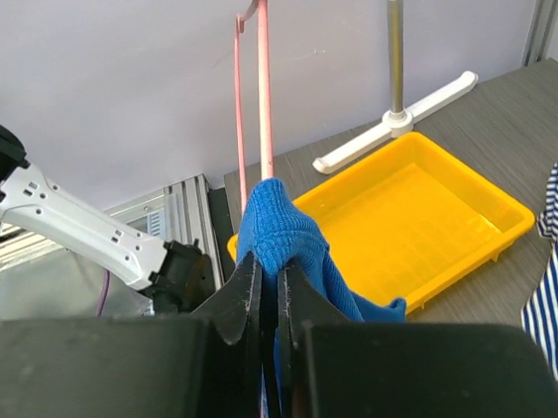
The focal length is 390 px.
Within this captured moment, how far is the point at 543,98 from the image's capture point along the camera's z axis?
2.327ft

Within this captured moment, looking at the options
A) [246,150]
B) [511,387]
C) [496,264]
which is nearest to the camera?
[511,387]

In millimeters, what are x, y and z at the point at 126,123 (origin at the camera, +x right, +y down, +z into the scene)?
(-277, -155, 704)

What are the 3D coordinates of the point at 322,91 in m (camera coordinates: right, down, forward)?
(0.084, -0.225, 0.746)

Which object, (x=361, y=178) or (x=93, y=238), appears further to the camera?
(x=361, y=178)

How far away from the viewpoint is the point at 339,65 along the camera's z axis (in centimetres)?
71.7

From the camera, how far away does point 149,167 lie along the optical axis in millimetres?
785

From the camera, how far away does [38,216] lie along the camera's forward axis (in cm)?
42.0

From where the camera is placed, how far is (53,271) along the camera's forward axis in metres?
0.766

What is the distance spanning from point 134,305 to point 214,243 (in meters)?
0.174

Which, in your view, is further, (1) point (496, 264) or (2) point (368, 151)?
(2) point (368, 151)

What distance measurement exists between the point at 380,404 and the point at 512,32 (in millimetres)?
915

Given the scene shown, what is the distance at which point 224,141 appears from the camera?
0.779 metres

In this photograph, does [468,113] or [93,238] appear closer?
[93,238]

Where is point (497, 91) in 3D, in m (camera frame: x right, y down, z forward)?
(0.425, -0.229, 0.751)

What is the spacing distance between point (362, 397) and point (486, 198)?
1.991 ft

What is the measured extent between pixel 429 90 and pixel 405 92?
0.054m

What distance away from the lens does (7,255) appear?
2.697 feet

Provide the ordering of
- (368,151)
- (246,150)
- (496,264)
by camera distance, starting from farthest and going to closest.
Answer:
(246,150), (368,151), (496,264)

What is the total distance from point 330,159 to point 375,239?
18.7 centimetres

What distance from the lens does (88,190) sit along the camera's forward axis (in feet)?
2.594

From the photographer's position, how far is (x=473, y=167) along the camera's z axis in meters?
0.654

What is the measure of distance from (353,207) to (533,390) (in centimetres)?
64.4
